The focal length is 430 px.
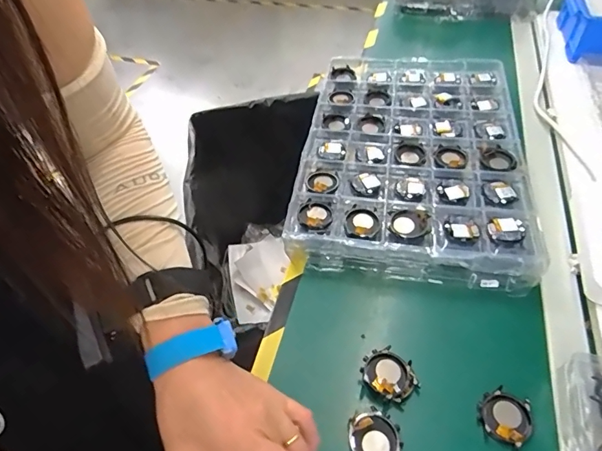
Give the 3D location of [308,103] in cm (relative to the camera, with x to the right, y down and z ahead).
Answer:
(2.3, -35.0, 123.9)

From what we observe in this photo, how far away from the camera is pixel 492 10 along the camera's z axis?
95.4 cm

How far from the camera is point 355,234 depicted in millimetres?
533

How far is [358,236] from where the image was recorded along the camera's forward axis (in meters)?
0.527

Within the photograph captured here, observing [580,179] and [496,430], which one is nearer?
[496,430]

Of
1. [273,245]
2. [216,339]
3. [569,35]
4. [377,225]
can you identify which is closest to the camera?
[216,339]

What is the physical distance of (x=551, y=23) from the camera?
904mm

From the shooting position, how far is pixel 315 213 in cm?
55.5

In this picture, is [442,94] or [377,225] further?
[442,94]

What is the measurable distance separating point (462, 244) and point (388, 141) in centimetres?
21.5

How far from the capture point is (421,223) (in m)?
0.534

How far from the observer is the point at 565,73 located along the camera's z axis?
79.7 cm

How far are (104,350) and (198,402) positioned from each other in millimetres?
82

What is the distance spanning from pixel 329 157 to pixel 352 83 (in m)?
0.202

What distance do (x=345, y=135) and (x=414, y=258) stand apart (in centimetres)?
24.4

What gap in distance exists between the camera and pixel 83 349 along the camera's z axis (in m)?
0.313

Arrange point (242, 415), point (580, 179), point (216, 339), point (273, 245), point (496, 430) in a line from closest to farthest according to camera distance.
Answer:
point (242, 415), point (216, 339), point (496, 430), point (580, 179), point (273, 245)

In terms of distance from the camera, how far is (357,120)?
69.0 centimetres

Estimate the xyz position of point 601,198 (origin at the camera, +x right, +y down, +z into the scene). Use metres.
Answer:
(0.390, -0.036, 0.562)

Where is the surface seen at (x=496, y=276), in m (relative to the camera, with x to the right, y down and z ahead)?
(0.225, 0.059, 0.497)

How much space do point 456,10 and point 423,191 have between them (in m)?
0.664

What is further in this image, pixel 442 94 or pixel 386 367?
pixel 442 94

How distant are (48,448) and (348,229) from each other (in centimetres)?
37.1
